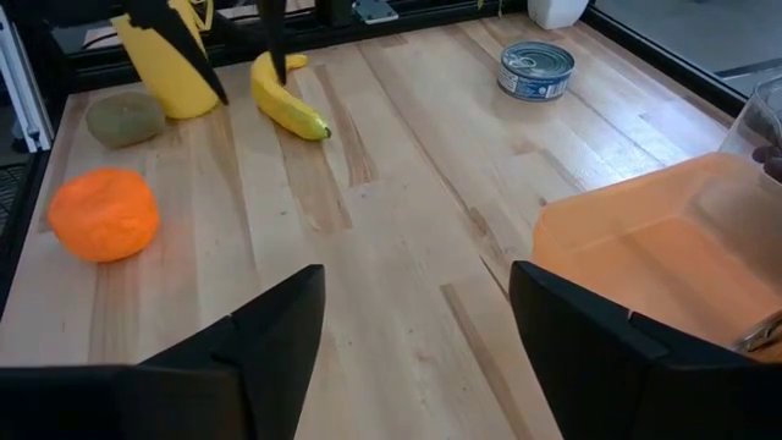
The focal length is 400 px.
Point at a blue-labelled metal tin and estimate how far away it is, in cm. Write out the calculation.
Position in the image: (539, 62)
Edge pixels: (501, 66), (570, 76)
Size in the image = sqrt((570 - 501)**2 + (76 - 66)**2) = 70 px
Real size ~ 7.9 cm
Depth = focal length * real size / size in the image = 400 * 7.9 / 70 = 45.1 cm
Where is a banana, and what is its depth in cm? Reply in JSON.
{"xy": [295, 115], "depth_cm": 41.7}
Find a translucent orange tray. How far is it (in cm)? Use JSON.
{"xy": [664, 240], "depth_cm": 33.4}
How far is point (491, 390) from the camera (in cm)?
25.9
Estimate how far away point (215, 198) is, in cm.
37.4
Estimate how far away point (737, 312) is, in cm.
29.0
